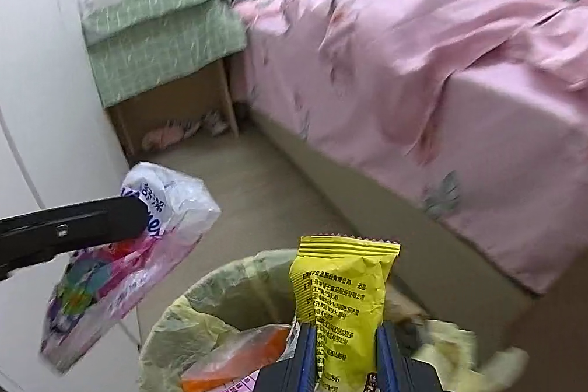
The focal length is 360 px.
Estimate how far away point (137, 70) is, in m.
1.214
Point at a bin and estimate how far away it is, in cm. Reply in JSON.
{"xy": [205, 314], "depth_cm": 27.9}
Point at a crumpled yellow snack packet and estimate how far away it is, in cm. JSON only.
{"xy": [342, 297], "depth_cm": 12.4}
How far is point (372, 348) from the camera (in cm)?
11.9
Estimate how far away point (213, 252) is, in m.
1.061
